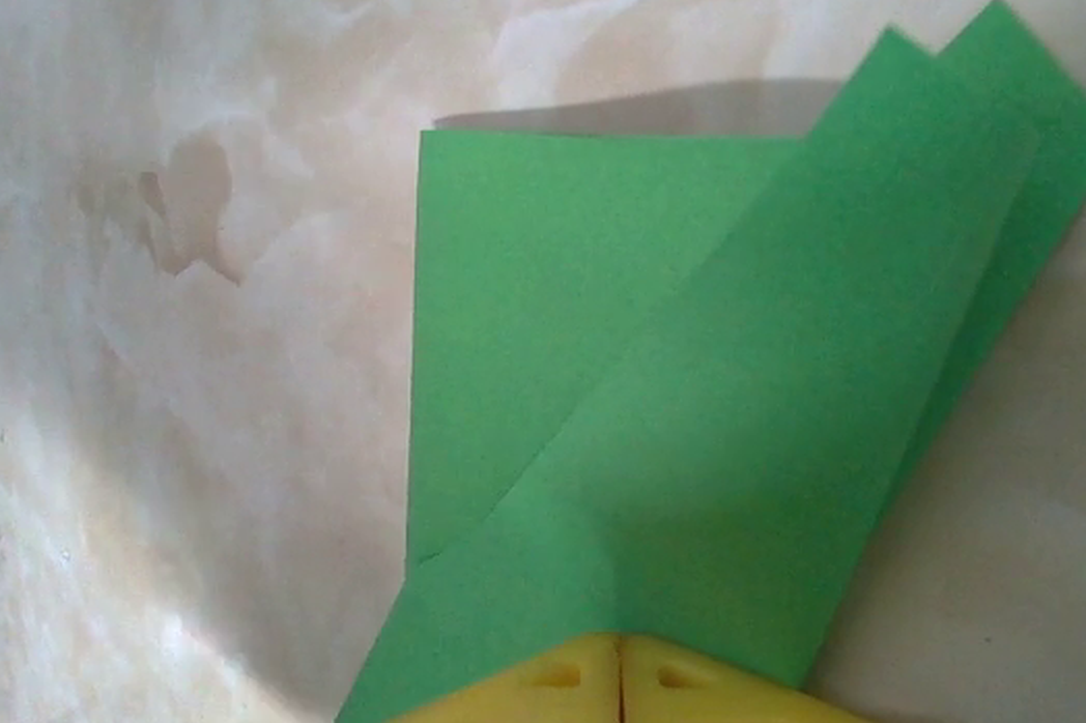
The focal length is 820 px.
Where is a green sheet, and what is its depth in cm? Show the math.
Pixel: (699, 346)
Endpoints: (686, 140), (753, 670)
Size in the image = sqrt((753 - 686)**2 + (670 - 140)**2) = 534 px
Physical size ~ 5.3 cm
Depth = focal length * physical size / size in the image = 820 * 5.3 / 534 = 8.1 cm
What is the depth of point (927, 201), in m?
0.07
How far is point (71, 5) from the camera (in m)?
0.18
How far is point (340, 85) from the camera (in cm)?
12.0
